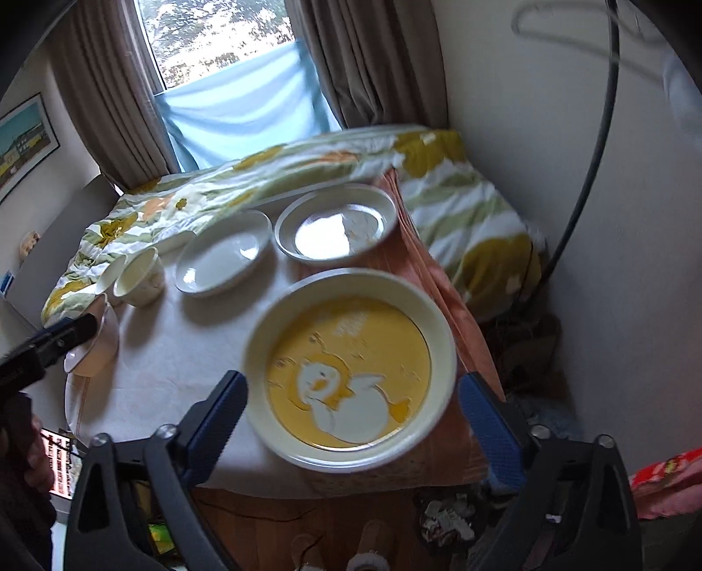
Input: Find the distance between point (227, 147) and the camera. [inches]
Output: 52.8 inches
Input: Estimate the distance from the camera to point (195, 103). [inches]
Output: 42.3 inches
Input: I'd like the distance from the camera to point (174, 418). [inches]
Output: 9.8 inches
Input: What's the distance from my viewpoint to point (551, 182)? [inches]
Output: 21.6 inches
